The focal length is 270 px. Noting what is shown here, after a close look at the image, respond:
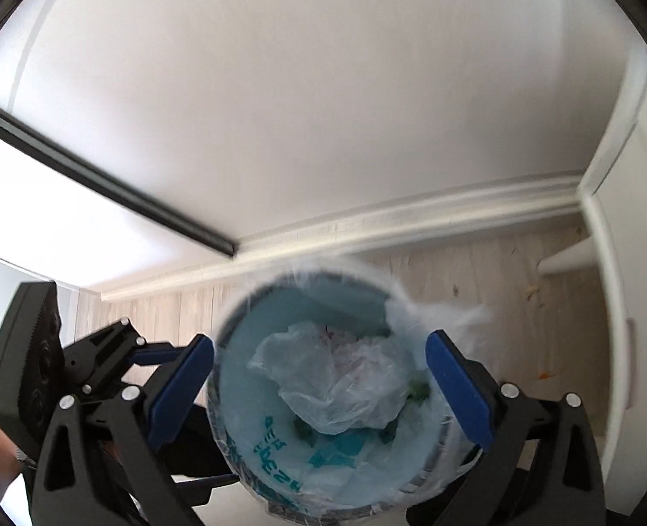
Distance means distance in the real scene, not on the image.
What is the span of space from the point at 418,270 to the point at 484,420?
522mm

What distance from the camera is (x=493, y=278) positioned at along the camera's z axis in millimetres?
479

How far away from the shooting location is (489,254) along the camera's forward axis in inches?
19.27

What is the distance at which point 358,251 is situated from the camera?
524 millimetres

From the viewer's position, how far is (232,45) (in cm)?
15.1

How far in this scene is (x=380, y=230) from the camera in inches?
18.72

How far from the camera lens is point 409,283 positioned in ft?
1.839

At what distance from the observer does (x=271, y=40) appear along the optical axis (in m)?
0.152

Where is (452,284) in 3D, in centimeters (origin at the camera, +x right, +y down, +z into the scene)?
(27.5, 4.5, 51.8)

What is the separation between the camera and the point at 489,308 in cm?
46.8

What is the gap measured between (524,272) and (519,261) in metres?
0.026

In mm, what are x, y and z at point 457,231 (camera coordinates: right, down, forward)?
(247, -58, 445)

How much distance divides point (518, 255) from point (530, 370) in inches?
9.50

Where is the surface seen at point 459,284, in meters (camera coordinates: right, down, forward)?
(0.287, 0.045, 0.512)

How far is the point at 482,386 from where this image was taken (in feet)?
0.225
